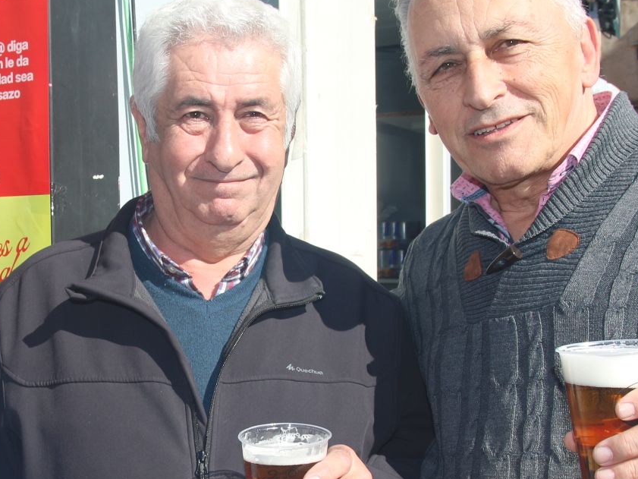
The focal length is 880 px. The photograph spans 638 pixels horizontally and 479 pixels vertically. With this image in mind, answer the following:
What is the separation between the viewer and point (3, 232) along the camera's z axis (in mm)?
2884

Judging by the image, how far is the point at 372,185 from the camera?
190 inches

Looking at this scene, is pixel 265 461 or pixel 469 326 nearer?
pixel 265 461

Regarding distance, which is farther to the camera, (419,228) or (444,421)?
(419,228)

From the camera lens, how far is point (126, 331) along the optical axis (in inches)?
65.7

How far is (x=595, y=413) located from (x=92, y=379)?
0.88m

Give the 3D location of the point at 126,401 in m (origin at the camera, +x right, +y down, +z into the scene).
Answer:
(-0.36, 0.30, 1.61)

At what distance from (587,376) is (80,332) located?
92 cm

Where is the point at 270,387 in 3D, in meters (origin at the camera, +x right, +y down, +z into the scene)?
(-0.09, 0.28, 1.65)

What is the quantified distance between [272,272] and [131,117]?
173cm

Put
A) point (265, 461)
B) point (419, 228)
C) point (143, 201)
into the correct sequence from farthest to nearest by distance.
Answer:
point (419, 228) > point (143, 201) > point (265, 461)

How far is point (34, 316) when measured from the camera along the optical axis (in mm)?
1727

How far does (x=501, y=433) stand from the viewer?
1553 mm

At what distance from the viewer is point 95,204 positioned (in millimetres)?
2992

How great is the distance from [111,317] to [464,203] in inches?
30.0

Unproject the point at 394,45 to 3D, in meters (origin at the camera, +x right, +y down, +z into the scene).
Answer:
(0.68, -1.85, 8.97)

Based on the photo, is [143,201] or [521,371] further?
[143,201]

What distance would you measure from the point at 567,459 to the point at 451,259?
1.65 ft

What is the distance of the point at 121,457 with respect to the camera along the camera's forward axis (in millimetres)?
1570

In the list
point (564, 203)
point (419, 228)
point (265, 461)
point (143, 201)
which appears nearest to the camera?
point (265, 461)

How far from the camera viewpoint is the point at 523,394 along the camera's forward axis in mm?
1552

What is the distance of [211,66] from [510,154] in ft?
2.03

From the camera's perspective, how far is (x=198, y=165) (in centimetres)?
181
